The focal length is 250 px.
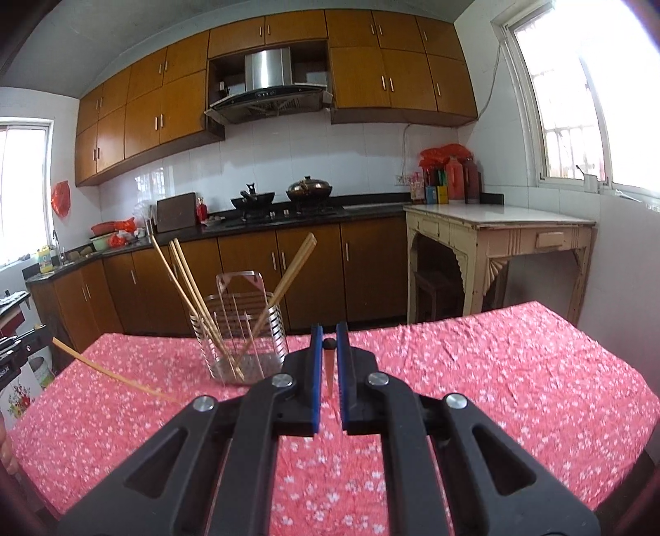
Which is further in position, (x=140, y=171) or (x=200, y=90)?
(x=140, y=171)

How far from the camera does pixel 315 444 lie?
0.831 feet

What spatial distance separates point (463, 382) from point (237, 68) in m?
2.346

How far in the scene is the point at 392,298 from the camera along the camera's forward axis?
1.608 metres

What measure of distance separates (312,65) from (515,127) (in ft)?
5.323

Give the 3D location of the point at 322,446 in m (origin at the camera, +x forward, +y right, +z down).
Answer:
(0.250, -0.008, 0.213)

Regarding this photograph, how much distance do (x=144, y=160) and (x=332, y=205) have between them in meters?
1.705

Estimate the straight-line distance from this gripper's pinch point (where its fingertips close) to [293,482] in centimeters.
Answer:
21.1

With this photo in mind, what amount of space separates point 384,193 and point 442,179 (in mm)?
489

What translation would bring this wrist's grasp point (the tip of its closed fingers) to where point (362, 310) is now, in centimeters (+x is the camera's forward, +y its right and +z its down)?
(149.2, 21.6, 23.2)

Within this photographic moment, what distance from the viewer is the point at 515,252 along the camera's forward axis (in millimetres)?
694

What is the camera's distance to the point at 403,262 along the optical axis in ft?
5.020

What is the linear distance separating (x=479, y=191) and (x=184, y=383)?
6.826 feet

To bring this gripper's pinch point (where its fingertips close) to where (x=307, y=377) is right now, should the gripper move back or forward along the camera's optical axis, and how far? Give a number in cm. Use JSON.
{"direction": "back", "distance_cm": 4.5}

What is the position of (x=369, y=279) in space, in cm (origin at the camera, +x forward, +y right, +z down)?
(155.4, 24.8, 6.5)

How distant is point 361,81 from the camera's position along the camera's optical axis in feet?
4.440

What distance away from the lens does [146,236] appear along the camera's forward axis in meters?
1.827

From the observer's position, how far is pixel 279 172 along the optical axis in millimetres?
1858

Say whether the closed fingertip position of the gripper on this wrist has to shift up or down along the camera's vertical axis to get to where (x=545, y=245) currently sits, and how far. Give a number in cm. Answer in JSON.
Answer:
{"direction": "up", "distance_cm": 12.3}

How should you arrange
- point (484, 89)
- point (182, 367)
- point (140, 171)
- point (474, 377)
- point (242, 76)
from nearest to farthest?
1. point (474, 377)
2. point (182, 367)
3. point (484, 89)
4. point (242, 76)
5. point (140, 171)

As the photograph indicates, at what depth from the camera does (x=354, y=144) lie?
71.81 inches

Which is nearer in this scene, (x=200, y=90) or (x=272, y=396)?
(x=272, y=396)

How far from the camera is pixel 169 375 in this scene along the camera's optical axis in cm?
37.5

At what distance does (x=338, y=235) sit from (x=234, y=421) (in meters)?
1.417

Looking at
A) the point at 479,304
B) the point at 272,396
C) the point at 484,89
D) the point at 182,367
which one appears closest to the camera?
the point at 272,396

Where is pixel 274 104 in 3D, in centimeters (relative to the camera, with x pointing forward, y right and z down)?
(144.8, -37.6, -113.5)

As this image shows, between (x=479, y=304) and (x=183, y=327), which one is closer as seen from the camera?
(x=479, y=304)
